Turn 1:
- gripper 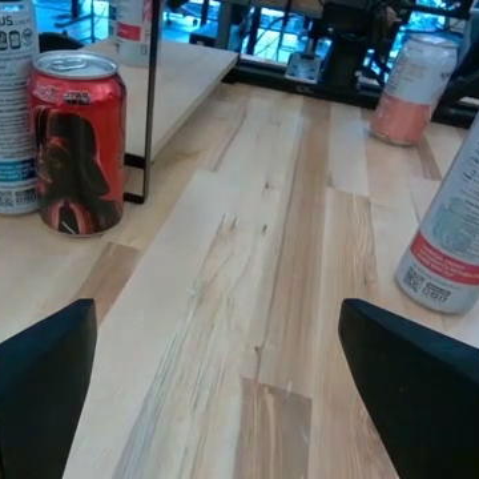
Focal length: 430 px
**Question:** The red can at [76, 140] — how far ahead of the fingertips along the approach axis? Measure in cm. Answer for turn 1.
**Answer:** 19.1 centimetres

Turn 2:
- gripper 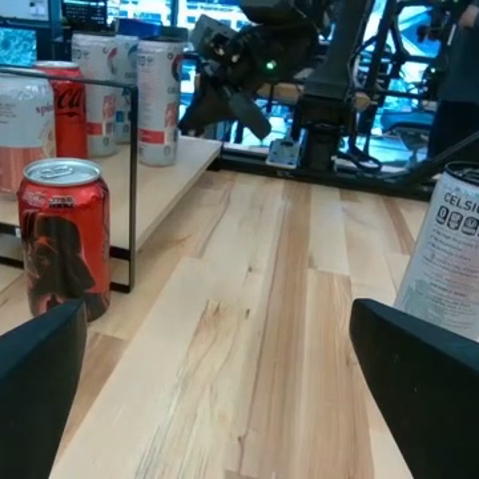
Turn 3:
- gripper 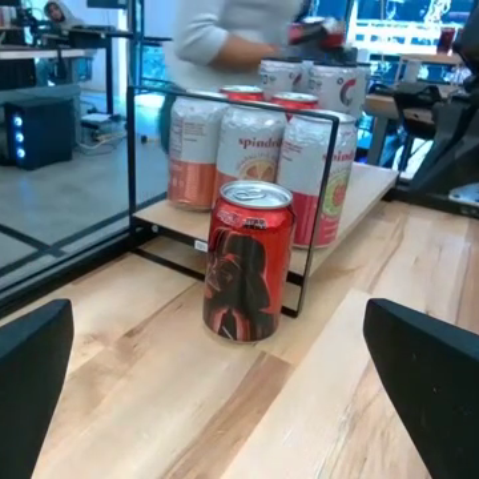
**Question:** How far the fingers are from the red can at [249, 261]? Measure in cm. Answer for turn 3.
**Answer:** 20.7 centimetres

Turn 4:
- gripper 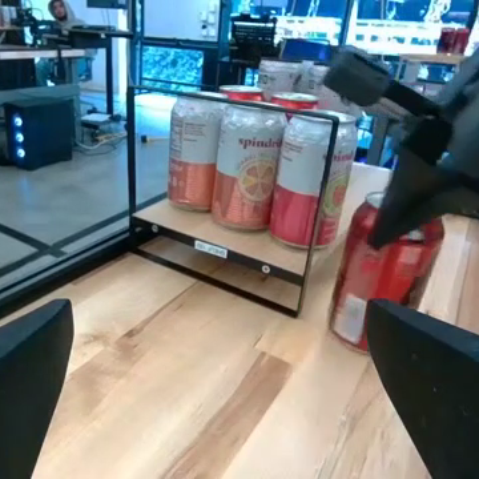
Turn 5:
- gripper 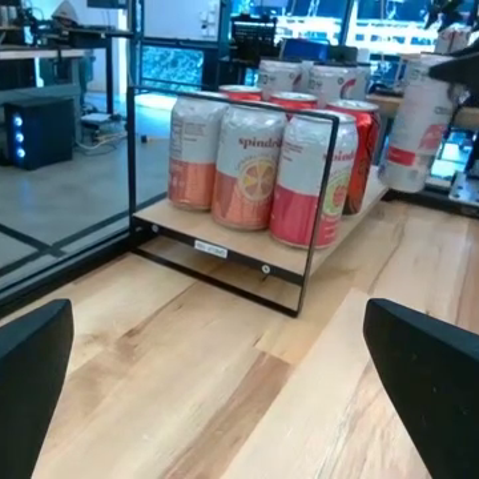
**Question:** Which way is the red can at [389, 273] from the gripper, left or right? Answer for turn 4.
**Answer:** right

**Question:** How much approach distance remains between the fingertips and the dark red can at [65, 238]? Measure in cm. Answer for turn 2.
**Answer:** 17.7 centimetres

